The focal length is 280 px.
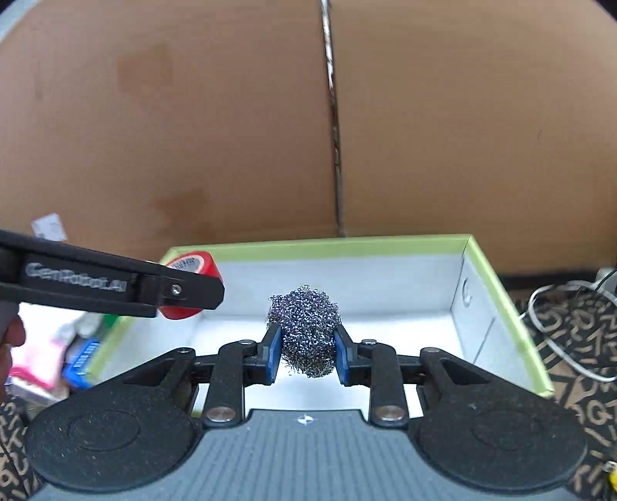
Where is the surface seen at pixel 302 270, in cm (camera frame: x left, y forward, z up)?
(0.2, 25.3, -0.8)

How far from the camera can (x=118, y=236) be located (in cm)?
27.8

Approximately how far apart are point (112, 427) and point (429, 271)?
0.824 feet

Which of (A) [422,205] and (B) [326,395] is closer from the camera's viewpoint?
(B) [326,395]

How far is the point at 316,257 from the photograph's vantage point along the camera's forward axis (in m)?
0.247

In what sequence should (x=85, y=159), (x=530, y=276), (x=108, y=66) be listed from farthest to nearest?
(x=530, y=276) → (x=85, y=159) → (x=108, y=66)

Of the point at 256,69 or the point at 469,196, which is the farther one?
the point at 469,196

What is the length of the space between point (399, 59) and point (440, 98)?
0.049 m

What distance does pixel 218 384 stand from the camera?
68 mm

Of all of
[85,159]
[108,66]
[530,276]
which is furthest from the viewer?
[530,276]

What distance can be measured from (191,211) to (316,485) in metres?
0.270

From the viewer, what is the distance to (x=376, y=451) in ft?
0.146

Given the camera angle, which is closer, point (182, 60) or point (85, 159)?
point (182, 60)

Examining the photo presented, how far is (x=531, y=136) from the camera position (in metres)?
0.204

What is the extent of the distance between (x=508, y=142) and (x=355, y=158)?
160mm

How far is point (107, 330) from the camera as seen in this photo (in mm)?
235

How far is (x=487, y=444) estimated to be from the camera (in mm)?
39

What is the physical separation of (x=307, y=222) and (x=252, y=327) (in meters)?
0.119

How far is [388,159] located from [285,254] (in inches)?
4.89

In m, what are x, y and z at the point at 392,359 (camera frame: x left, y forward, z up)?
(-0.027, 0.083, -0.031)

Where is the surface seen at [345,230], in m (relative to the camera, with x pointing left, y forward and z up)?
(-0.039, 0.273, 0.030)

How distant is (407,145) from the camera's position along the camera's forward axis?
0.226 m

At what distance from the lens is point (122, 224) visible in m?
0.270
